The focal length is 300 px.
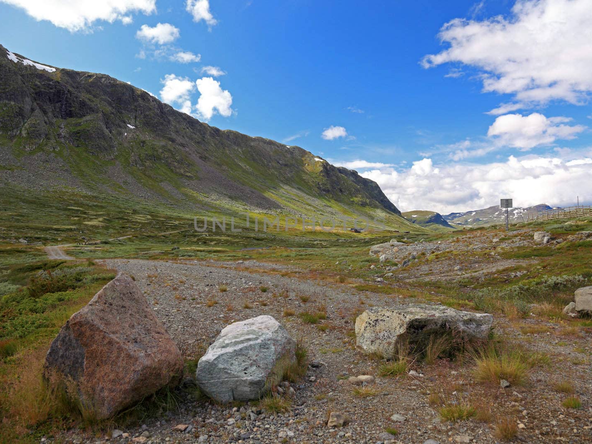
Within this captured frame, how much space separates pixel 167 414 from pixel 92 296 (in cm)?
1360

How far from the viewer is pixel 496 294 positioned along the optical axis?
62.9ft

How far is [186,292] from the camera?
19444 millimetres

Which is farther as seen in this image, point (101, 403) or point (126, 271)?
point (126, 271)

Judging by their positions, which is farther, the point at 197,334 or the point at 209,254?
the point at 209,254

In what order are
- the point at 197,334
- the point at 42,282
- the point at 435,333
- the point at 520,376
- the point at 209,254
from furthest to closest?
the point at 209,254, the point at 42,282, the point at 197,334, the point at 435,333, the point at 520,376

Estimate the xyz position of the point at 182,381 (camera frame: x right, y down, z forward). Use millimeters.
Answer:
(-2873, 4053, 7399)

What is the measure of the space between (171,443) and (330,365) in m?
4.95

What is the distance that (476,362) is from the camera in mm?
8223

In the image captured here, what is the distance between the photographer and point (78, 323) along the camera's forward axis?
6.51m

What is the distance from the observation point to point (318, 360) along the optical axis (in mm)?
9366

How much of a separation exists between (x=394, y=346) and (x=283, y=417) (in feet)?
13.6

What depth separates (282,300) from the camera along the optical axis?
706 inches

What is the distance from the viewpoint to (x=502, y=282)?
22747 millimetres

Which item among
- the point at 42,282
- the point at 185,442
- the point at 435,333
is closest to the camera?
the point at 185,442

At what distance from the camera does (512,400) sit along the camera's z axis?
21.1 ft

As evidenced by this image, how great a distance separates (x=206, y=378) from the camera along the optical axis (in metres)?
7.04

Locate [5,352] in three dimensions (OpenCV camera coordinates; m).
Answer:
(-9.33, 4.19, 9.21)

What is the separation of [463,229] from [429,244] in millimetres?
36644

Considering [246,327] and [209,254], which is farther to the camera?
[209,254]

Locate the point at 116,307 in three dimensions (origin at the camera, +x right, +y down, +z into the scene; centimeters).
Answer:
(-450, 216, 726)

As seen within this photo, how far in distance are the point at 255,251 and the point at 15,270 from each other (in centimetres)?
4361

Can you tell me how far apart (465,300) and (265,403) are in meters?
15.5
